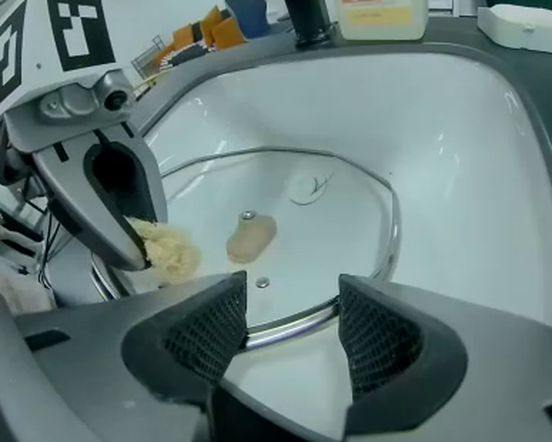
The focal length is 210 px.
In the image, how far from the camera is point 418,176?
21.5cm

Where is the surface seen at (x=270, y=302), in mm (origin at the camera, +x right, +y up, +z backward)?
(-7, -92, -244)

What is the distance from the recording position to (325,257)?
0.242 m

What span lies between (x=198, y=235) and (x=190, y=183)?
9.3 cm

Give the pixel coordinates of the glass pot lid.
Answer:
[310, 196]

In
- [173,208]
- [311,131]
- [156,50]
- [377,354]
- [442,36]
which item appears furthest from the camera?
[156,50]

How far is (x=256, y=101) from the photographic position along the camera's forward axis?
30.3cm

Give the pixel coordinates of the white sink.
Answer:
(508,184)

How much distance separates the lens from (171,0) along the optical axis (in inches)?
88.54

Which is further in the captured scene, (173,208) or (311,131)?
(173,208)

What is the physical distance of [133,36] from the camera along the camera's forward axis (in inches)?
114.79

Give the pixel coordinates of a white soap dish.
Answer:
[532,27]

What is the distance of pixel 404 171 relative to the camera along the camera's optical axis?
0.754ft

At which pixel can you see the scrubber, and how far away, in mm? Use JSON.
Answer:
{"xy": [171, 250], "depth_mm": 143}

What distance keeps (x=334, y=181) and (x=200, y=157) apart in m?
0.230

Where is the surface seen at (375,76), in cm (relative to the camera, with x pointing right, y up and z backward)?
(11.3, 15.9, -19.0)

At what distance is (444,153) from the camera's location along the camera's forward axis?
18.8 centimetres

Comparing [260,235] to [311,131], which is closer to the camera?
[260,235]

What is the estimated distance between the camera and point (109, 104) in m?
0.119

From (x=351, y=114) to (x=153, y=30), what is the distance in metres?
5.083

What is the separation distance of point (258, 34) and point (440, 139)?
209.4 centimetres
